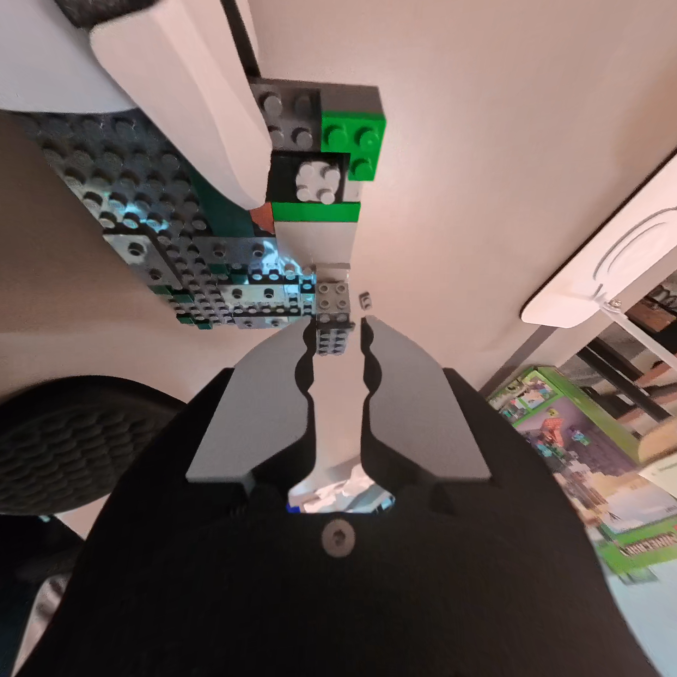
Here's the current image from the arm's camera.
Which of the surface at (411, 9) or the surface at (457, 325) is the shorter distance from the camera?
That's the surface at (411, 9).
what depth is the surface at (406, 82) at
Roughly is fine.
Its depth is about 0.14 meters.
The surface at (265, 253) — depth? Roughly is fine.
The depth is 0.12 meters.
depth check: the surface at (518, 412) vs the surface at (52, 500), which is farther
The surface at (518, 412) is the farther one.
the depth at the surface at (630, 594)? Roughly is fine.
3.50 meters or so.
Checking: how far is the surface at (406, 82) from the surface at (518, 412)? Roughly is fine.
I'd say 0.51 meters.
